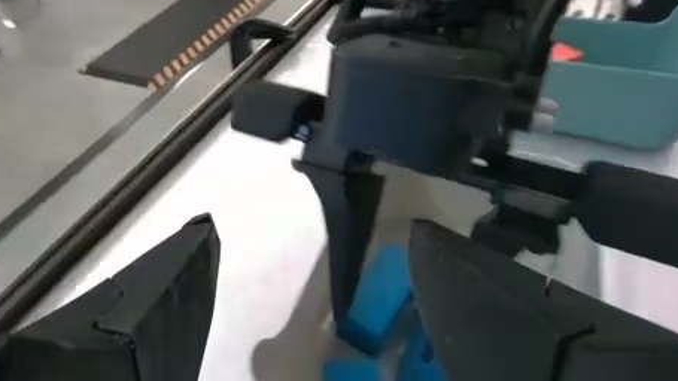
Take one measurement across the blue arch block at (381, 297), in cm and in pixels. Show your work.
Real span ≈ 6.9 cm
Opposite edges: (356, 347), (405, 250)
Span in pixels = √((405 - 356)² + (347 - 250)²) = 109 px
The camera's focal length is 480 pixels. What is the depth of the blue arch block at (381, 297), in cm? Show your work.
Distance from the camera = focal length × real span / span in pixels = 480 × 6.9 / 109 = 30.4 cm
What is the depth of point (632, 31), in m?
0.47
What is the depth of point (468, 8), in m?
0.19
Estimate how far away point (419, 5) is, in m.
0.20
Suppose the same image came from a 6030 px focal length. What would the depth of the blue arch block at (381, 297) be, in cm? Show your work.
Distance from the camera = focal length × real span / span in pixels = 6030 × 6.9 / 109 = 381.7 cm
